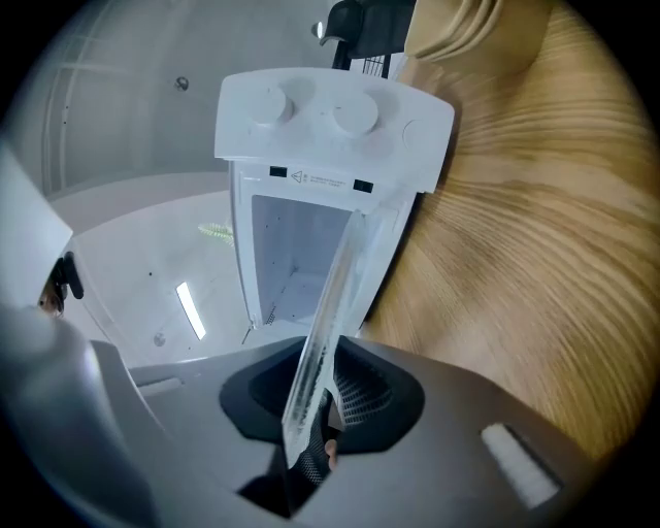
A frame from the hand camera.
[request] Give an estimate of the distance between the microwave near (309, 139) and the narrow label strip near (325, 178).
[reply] 1.9 in.
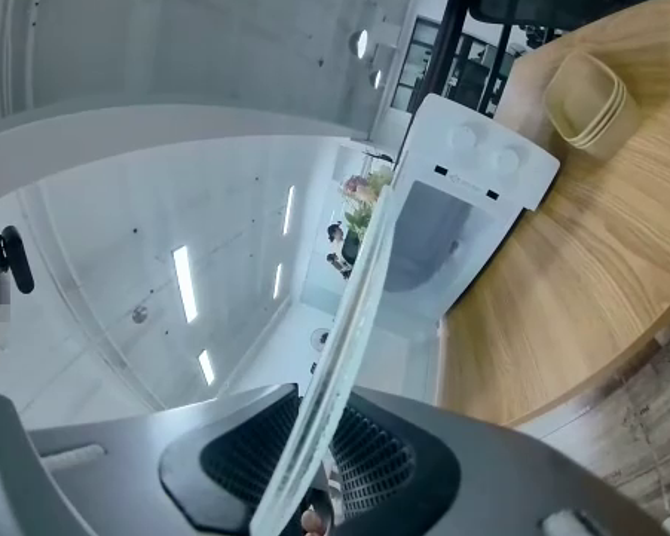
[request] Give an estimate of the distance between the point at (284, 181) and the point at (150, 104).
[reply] 162.5 in.
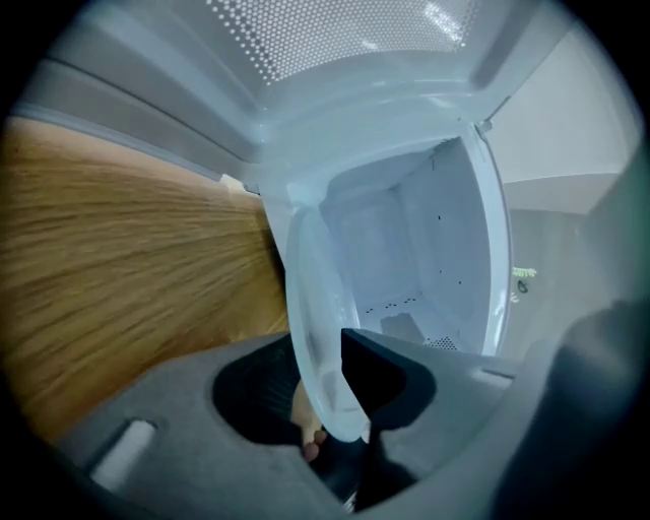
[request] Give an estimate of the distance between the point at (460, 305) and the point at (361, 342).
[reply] 9.2 in.
